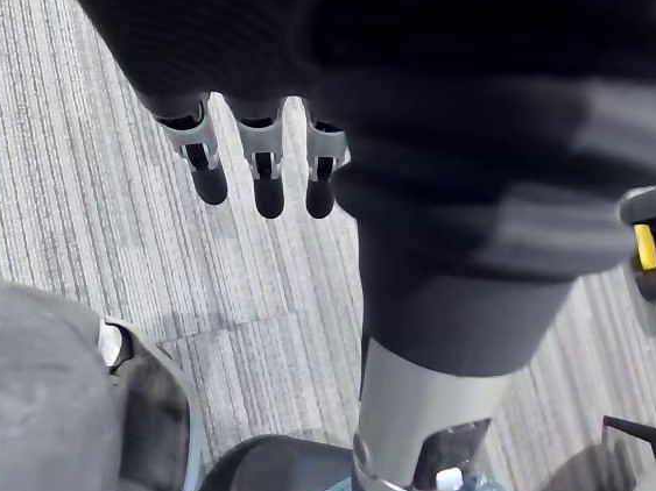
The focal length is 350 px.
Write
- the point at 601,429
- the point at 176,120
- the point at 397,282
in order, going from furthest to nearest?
the point at 601,429 > the point at 176,120 > the point at 397,282

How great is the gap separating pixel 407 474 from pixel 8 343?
148mm

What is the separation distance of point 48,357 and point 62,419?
2.5 cm

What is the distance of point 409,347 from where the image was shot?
7.0cm

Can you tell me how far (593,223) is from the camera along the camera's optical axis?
5.4 cm

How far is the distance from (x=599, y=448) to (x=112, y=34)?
1.002 metres

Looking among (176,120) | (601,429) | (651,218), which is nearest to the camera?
(176,120)

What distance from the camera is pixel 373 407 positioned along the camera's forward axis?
0.084 metres

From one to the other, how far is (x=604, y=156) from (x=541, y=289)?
2.5 centimetres

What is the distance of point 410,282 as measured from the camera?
0.062m

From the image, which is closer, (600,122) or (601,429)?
(600,122)

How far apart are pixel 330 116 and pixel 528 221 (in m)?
0.035

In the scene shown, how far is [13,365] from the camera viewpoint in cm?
13.0

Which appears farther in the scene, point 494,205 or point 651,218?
point 651,218

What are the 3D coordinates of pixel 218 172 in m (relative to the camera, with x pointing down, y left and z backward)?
(-0.032, 0.048, -0.157)

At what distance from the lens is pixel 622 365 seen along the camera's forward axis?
81.6cm

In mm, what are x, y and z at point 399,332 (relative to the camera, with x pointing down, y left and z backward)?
(17, -14, -69)

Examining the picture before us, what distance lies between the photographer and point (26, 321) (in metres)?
0.141

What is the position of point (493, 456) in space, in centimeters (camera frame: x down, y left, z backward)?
(35.3, -27.6, -56.1)

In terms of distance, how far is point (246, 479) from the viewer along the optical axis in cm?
32.1

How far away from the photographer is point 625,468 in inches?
28.80

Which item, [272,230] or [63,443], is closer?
[63,443]

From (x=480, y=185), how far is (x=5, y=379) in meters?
0.167
